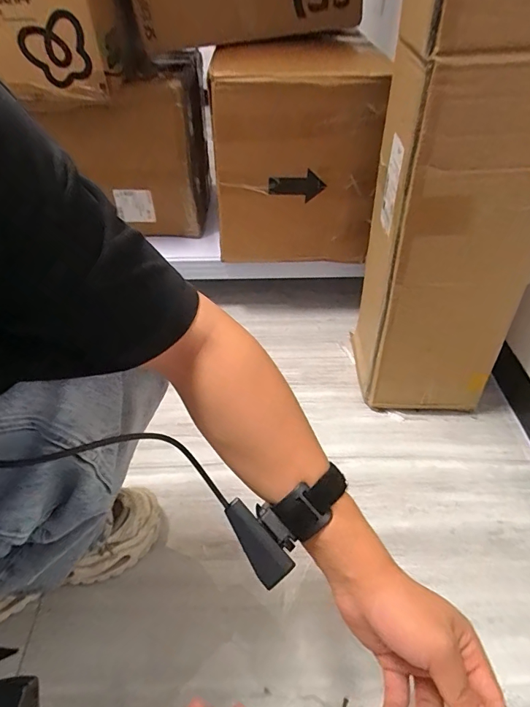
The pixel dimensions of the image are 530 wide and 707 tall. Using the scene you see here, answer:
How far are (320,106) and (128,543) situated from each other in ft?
2.420

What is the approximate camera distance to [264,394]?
0.325m

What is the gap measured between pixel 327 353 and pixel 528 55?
1.948 ft

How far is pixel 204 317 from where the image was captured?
0.331 meters

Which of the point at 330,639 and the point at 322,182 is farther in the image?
the point at 322,182

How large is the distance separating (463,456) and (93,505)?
2.044ft

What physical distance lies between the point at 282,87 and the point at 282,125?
56 millimetres

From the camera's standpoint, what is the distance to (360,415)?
801 mm

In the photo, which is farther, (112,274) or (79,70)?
(79,70)

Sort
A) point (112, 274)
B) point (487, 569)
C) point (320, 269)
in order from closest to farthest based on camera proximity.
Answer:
point (112, 274)
point (487, 569)
point (320, 269)

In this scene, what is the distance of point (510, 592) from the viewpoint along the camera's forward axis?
58.7cm

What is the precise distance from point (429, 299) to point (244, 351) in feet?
1.363

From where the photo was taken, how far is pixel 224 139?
2.418 ft

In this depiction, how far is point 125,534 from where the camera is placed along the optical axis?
1.881 ft

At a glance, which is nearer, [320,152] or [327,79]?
[327,79]

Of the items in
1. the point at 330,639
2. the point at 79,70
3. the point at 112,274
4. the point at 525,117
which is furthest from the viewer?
the point at 79,70

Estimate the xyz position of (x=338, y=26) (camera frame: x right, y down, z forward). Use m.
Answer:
(0.133, -0.592, 0.768)

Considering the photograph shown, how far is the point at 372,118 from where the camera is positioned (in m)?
0.686

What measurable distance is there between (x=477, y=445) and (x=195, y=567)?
518 mm

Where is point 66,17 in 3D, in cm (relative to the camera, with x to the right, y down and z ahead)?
(-29.3, -49.4, 62.3)

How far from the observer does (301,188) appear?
2.582 ft

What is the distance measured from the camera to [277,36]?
30.69 inches

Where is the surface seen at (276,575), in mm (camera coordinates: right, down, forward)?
(9, 172, 327)
